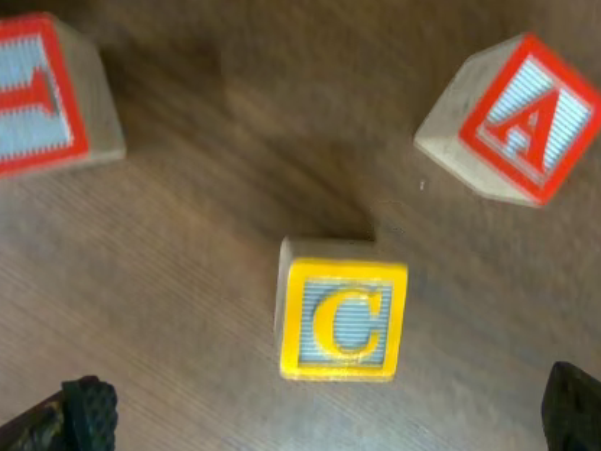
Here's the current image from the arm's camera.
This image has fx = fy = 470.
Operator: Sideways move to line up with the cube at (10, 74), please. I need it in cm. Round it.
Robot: left: 6
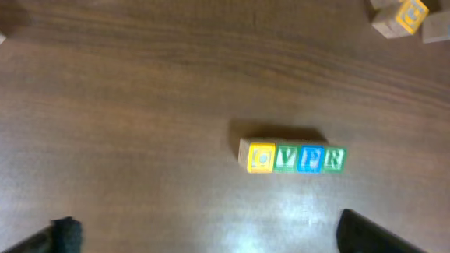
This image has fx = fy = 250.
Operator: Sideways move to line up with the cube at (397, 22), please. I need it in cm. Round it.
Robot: right: 21
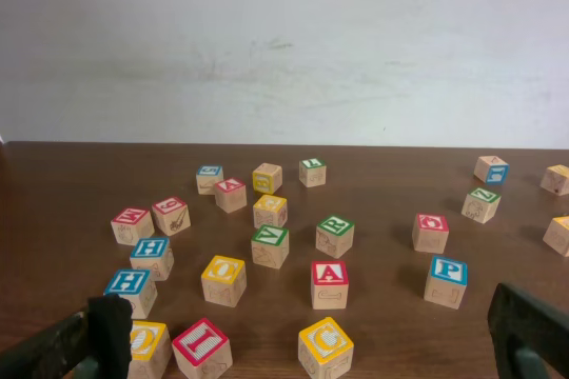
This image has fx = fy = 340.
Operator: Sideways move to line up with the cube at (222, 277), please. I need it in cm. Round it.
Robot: left: 7
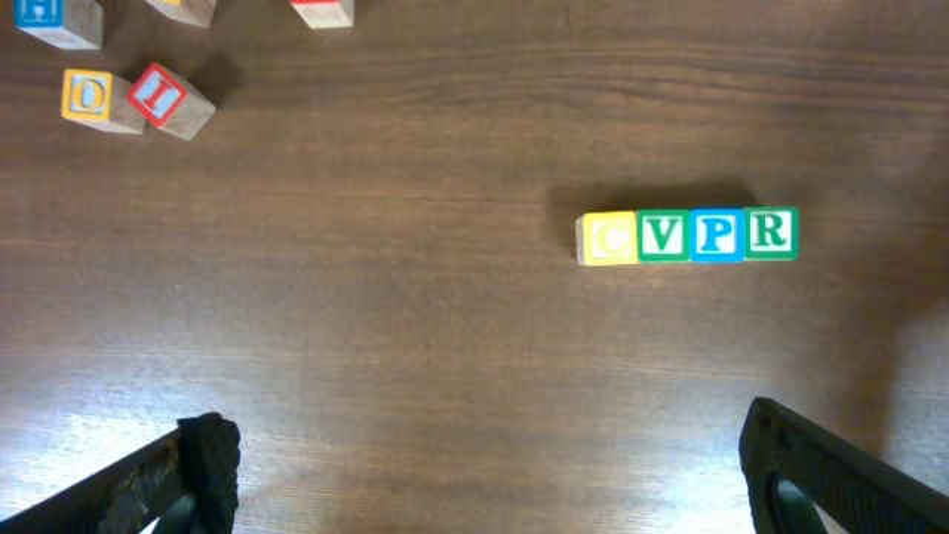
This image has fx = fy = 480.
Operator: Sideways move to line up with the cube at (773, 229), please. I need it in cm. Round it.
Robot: right: 17
